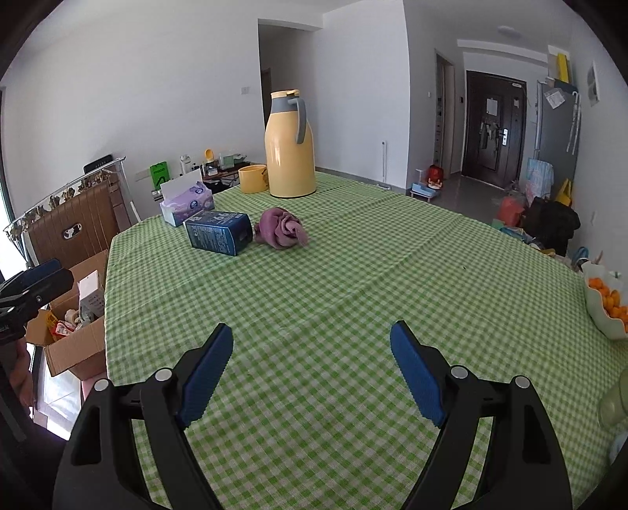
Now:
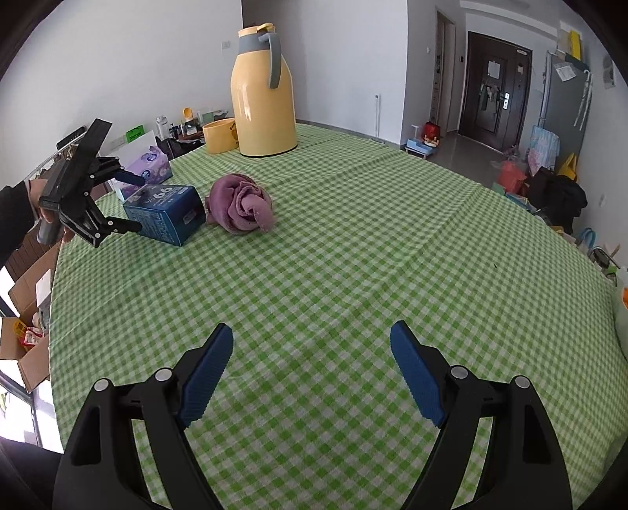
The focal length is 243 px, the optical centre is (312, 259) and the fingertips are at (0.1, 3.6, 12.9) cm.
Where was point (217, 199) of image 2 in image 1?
[266, 223]
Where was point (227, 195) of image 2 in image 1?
[274, 220]
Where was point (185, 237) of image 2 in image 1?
[237, 250]
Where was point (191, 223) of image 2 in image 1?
[243, 240]
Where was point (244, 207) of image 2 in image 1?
[288, 228]
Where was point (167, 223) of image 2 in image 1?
[228, 237]
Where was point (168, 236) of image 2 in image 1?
[226, 247]
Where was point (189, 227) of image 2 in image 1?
[241, 243]
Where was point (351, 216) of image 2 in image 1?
[359, 240]
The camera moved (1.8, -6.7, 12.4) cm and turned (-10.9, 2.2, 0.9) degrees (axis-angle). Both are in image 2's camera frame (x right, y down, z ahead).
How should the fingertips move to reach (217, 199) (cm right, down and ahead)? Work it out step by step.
Match in image 1: (266, 223)
Lens distortion: too large to triangulate
Depth by eye ≈ 27.0 cm
Right of the camera ≈ -11.4 cm
Down from the camera ≈ -7.2 cm
Offset = (right, down, depth) - fingertips = (-11.4, -7.2, 27.0) - (0.1, 3.6, 12.9) = (-11.5, -10.8, 14.1) cm
Between the fingers? no
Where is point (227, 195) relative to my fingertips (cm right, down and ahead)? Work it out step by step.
Match in image 1: (274, 220)
Lens distortion: too large to triangulate
Depth by eye ≈ 26.9 cm
Right of the camera ≈ -10.0 cm
Down from the camera ≈ -7.7 cm
Offset = (right, down, depth) - fingertips = (-10.0, -7.7, 26.9) - (0.1, 3.6, 12.9) = (-10.1, -11.3, 14.0) cm
Between the fingers? no
